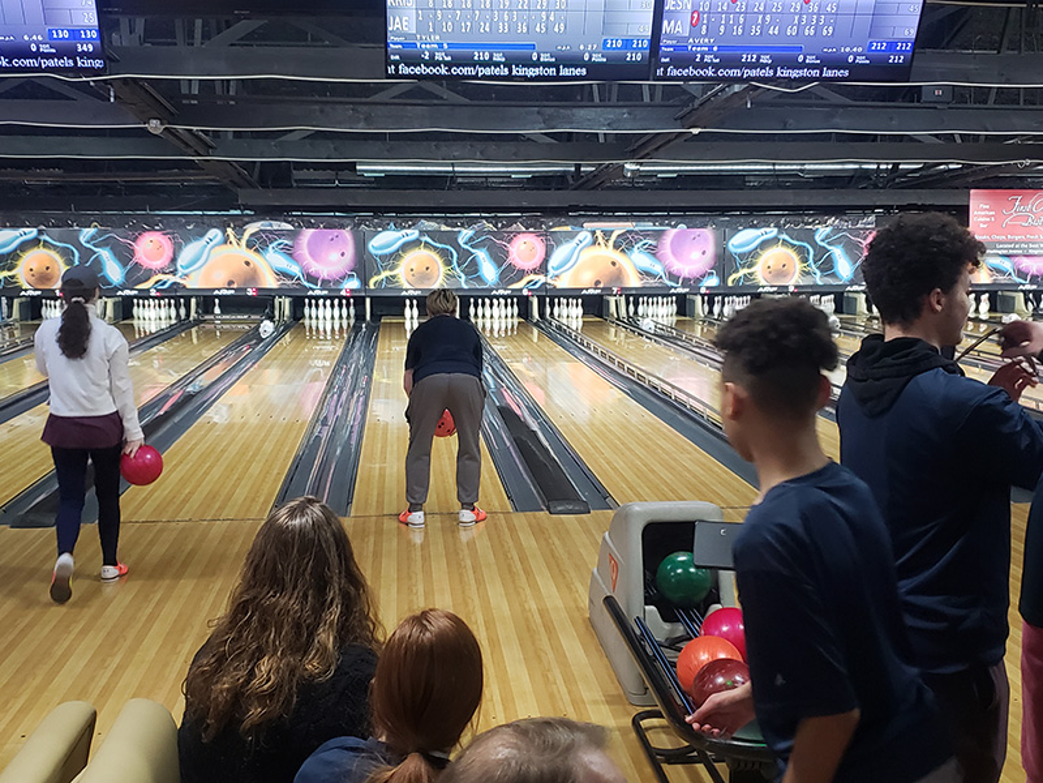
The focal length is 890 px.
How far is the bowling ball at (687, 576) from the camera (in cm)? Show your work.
Endpoints: (655, 579), (712, 579)
Physical size ~ 16.1 cm
Size in the image = 712 - 655 = 57 px
Depth = focal length * physical size / size in the image = 890 * 16.1 / 57 = 251.4 cm
